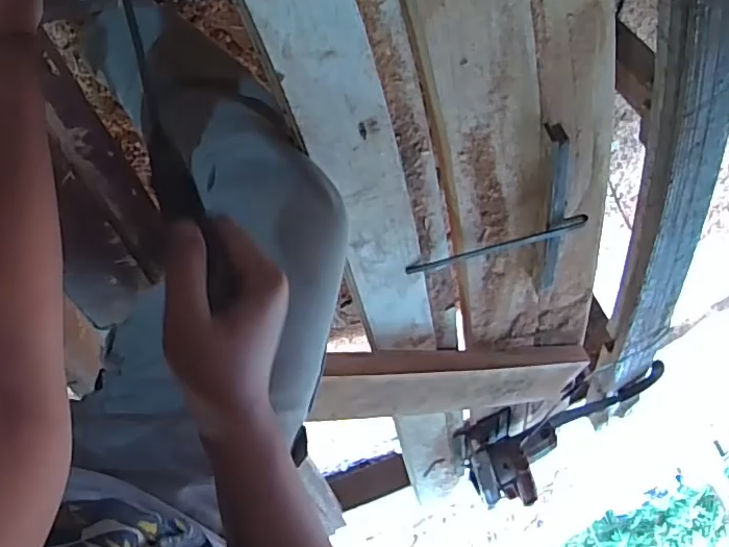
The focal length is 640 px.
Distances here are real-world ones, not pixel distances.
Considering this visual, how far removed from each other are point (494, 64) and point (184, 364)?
0.431 meters

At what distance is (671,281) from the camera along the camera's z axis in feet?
3.687

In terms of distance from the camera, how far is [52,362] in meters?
0.239

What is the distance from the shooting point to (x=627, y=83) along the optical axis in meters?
0.882

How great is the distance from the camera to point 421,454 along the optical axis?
4.224 feet

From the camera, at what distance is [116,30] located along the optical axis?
767 mm

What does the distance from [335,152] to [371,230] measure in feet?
0.412

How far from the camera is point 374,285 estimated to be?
798 mm

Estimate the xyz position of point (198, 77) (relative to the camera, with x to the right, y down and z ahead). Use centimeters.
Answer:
(-18.9, -23.0, 70.8)

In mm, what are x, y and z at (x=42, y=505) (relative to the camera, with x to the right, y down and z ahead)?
(-111, 90, 204)

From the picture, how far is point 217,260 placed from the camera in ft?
1.186

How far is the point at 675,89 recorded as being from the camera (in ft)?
2.490

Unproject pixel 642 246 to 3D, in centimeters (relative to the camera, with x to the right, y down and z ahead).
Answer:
(48.3, -3.1, 101.8)

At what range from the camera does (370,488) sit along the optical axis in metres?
1.460
